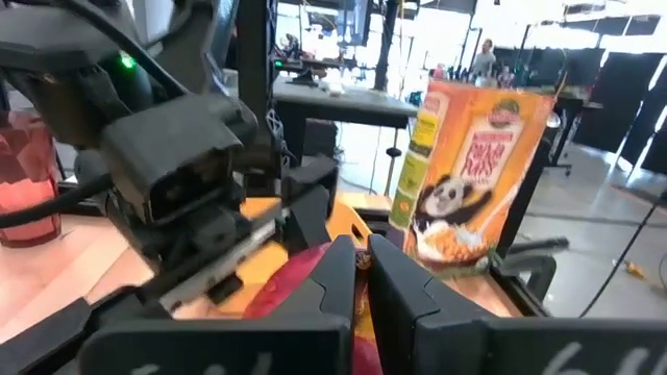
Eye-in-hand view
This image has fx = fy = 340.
1. Give the 3D distance separating the spot at pixel (131, 131) and the short brown stem at pixel (363, 259). In centimeters, please. Return JSON.
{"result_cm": 11.2}
2. Give the 3D distance separating the spot at pixel (266, 124) and the spot at pixel (289, 121). In centimeters, please. Return JSON.
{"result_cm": 50.5}
3. Give the 3D distance separating the spot at pixel (329, 302) and the spot at pixel (579, 240). In centimeters, please. Return JSON.
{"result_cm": 321.0}
4. Give the 3D distance separating the spot at pixel (403, 138) and the spot at pixel (167, 178). In centimeters, please. Return JSON.
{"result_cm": 113.3}
5. How far is the spot at pixel (289, 121) from where the picture was taken, in centimeters? Return JSON.
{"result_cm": 96.1}
6. So how far away from us is the short brown stem at pixel (363, 259) in this picture, in centimeters? Return JSON.
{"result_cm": 9.5}
7. What is the distance between the camera and the spot at pixel (579, 240), in centimeters? Return JSON.
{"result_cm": 260.2}
8. Please report how much more distance separates the camera from the spot at pixel (403, 138) than from the spot at pixel (329, 302). In centimeters, please. Return JSON.
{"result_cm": 114.8}
